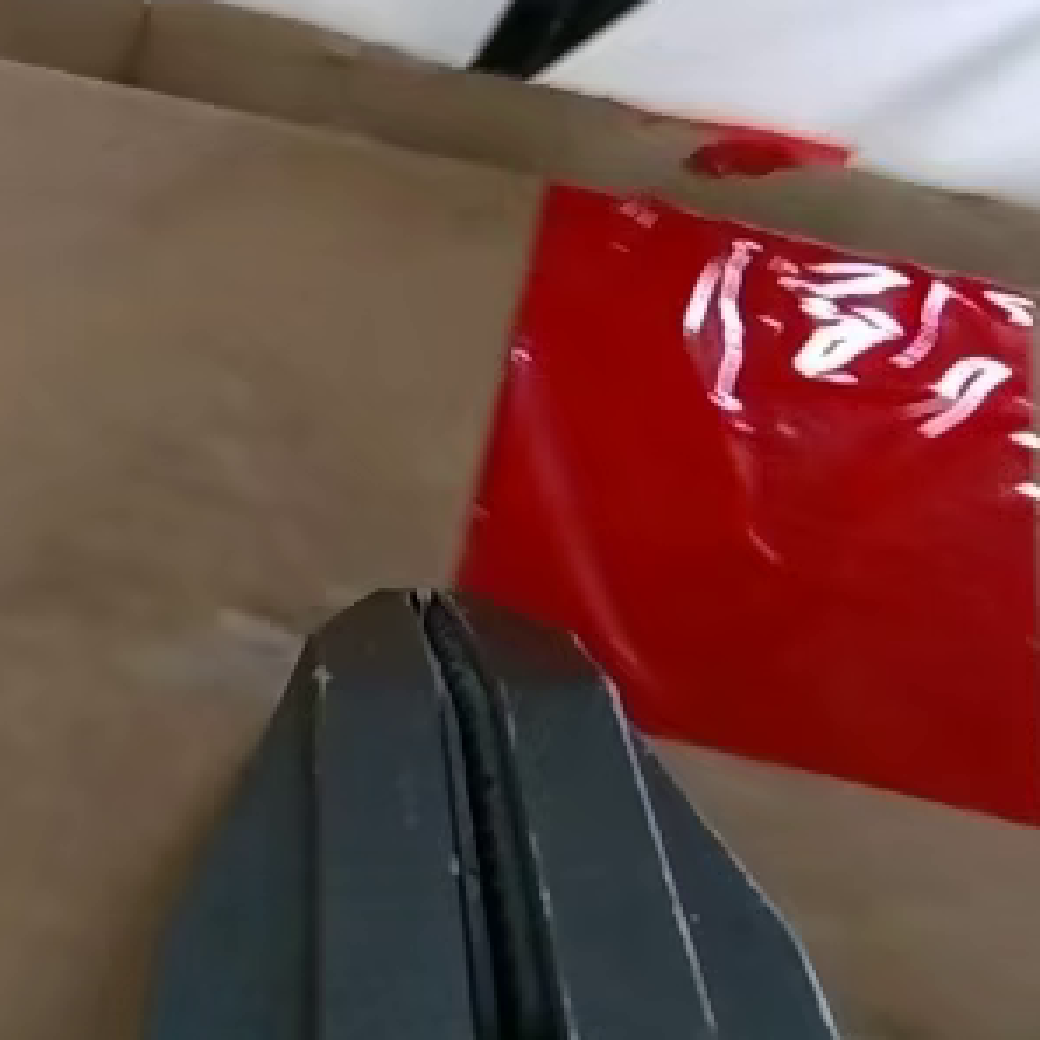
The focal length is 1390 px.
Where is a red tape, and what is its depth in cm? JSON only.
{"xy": [765, 463], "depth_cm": 11.1}
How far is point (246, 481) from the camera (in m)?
0.11
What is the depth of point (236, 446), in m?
0.11
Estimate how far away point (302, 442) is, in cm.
11.1
